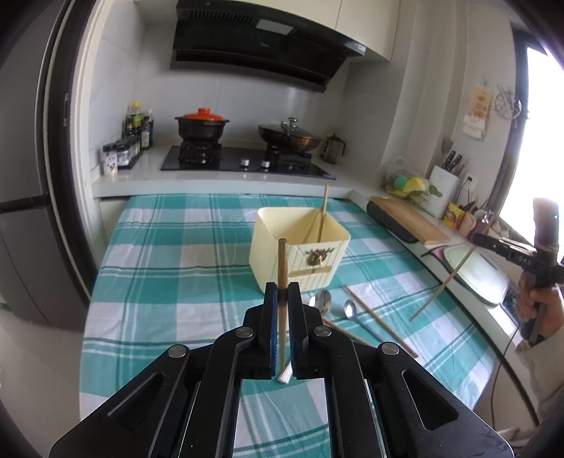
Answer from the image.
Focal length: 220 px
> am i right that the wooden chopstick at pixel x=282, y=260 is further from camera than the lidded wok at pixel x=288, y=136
nope
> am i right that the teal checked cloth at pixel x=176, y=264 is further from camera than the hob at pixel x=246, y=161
nope
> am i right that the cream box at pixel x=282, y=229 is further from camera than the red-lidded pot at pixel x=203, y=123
nope
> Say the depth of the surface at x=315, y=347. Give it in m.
0.070 m
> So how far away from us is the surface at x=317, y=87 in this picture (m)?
1.053 m
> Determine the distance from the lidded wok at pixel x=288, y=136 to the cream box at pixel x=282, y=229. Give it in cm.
57.4 cm
